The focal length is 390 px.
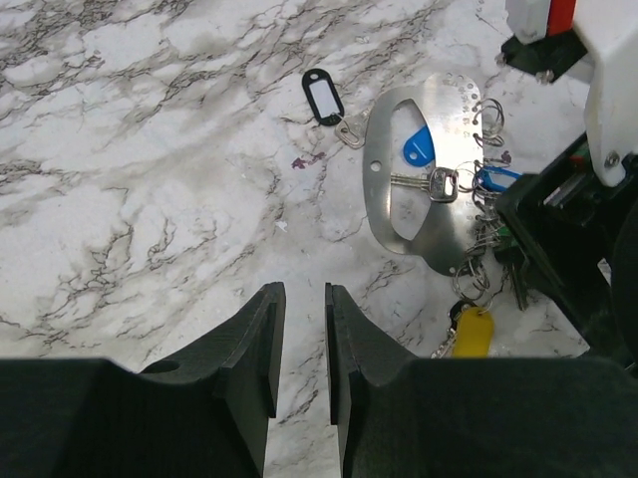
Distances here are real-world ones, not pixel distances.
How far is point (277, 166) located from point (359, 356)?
21.3 cm

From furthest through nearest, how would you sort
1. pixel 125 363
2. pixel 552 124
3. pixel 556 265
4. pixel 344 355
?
pixel 552 124 → pixel 125 363 → pixel 556 265 → pixel 344 355

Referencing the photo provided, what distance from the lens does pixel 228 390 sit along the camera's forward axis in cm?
7.1

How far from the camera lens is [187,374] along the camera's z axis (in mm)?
66

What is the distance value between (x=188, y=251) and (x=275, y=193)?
7.0 cm

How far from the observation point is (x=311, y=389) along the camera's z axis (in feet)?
0.798

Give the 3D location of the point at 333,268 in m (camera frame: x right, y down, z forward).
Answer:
(0.007, 0.016, 0.261)

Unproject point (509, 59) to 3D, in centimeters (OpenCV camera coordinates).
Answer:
(7.4, -7.3, 15.3)

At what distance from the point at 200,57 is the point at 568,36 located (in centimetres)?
24.8

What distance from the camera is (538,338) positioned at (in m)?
0.258

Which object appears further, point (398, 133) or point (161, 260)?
point (398, 133)

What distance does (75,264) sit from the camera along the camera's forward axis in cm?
25.2

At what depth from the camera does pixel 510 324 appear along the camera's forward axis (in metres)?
0.259

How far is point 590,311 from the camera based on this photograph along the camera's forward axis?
0.177m

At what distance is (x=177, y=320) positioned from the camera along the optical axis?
24.8cm

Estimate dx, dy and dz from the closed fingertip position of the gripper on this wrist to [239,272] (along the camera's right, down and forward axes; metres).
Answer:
(-0.047, 0.000, 0.108)

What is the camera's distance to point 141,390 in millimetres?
43

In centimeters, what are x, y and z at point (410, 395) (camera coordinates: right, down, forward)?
(0.8, 1.4, 3.6)

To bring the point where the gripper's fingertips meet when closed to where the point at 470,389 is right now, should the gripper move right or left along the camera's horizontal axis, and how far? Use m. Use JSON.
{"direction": "right", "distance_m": 0.019}

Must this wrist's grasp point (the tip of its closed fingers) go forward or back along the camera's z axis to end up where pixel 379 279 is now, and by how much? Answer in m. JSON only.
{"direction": "forward", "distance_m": 0.112}

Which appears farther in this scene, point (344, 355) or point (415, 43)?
point (415, 43)

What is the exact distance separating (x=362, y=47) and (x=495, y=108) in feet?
0.368

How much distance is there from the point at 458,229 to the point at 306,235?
0.105 m

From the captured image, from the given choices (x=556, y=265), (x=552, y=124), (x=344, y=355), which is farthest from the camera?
(x=552, y=124)

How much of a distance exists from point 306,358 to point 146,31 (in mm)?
269

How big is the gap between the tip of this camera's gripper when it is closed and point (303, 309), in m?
0.107

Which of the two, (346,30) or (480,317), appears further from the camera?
(346,30)
